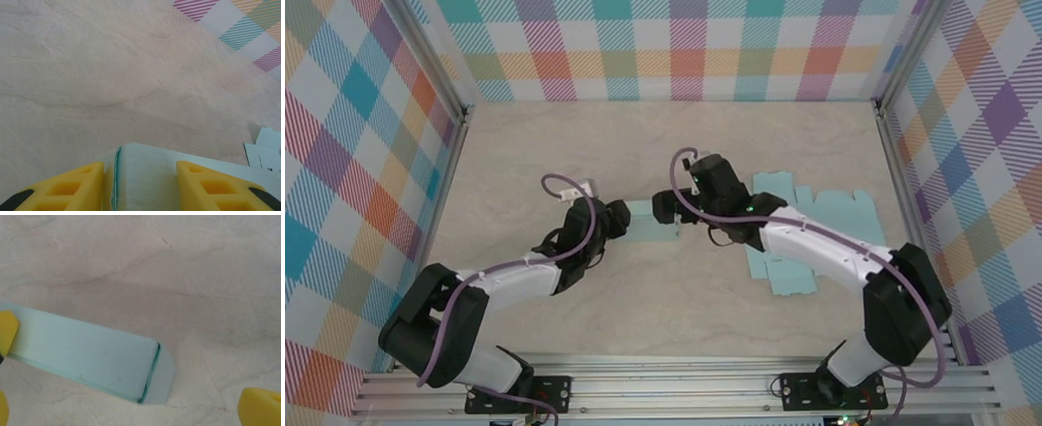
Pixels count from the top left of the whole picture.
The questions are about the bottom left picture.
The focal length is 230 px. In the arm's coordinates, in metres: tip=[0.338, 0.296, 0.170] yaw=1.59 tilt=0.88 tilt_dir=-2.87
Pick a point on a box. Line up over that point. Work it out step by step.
Box: at (91, 354)
Where the gripper would land: (152, 403)
Offset right in the picture ≈ -0.038 m
Offset up in the picture ≈ 0.033 m
Picture right, in the arm's axes = (cos(yaw), sin(yaw)) = (cos(1.59), sin(1.59)) = (-0.019, 1.000)
Picture up, in the arm's axes = (-sin(yaw), cos(yaw)) = (-1.000, -0.019)
Move = offset right · picture right + offset up · picture up = -0.038 · (-0.019, 1.000) + 0.033 · (-1.000, -0.019) = (-0.032, -0.039) m
New position = tip + move = (0.338, 0.296) + (-0.032, -0.039) = (0.306, 0.257) m
Length of the move = √((-0.032)² + (-0.039)²) = 0.050 m
Already lined up (within 0.02 m)? 0.050 ≥ 0.02, so no
